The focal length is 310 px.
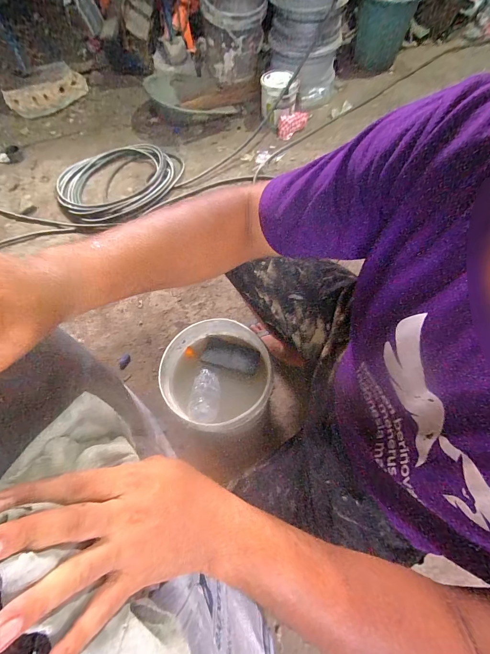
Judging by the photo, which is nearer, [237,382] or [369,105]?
[237,382]

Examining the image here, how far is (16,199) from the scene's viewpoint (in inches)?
52.76

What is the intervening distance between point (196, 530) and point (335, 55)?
2103 millimetres

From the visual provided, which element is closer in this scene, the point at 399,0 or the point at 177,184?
the point at 177,184

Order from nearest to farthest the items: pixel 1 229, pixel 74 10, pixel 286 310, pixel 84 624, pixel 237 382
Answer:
pixel 84 624, pixel 286 310, pixel 237 382, pixel 1 229, pixel 74 10

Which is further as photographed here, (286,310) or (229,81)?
(229,81)

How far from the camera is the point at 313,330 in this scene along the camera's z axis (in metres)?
0.56

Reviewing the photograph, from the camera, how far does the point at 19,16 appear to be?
1.58 metres

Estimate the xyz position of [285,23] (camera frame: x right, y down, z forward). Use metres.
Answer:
(0.189, -1.403, 1.430)

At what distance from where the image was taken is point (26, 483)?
0.20m

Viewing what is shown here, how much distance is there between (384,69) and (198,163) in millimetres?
1261

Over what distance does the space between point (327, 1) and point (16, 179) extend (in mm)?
1636

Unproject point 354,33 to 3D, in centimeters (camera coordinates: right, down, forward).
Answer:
(55.7, -149.5, 157.3)

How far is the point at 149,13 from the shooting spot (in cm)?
163.8

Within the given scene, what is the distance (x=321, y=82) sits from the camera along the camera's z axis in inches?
62.56

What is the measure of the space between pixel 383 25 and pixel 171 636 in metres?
2.40

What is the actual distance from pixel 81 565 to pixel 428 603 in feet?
0.92

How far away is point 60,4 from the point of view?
65.42 inches

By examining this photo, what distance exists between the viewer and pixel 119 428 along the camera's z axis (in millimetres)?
295

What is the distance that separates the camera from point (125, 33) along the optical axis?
159.5cm

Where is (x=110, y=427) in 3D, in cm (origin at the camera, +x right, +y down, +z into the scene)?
(-12.8, 9.5, 29.2)

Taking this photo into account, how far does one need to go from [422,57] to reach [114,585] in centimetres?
259.6

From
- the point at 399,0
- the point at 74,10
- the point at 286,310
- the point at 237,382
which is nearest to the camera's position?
the point at 286,310
